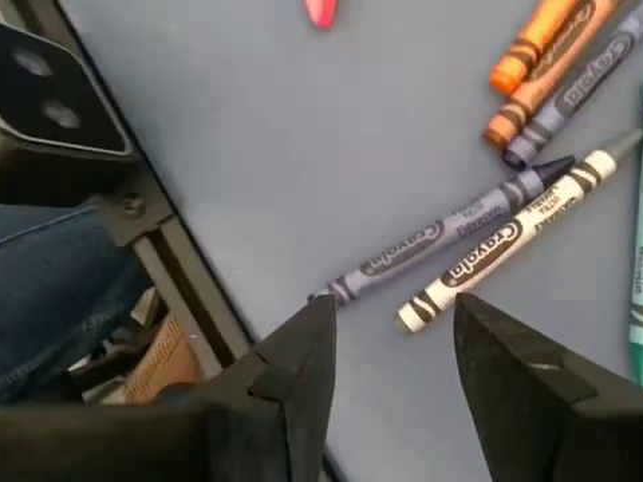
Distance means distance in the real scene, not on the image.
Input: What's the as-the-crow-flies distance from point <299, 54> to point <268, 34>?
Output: 1.3 cm
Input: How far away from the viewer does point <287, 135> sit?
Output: 14.8 cm
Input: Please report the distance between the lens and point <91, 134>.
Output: 13.5 cm
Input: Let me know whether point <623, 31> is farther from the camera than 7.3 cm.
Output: Yes
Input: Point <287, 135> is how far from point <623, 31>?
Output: 10.7 cm
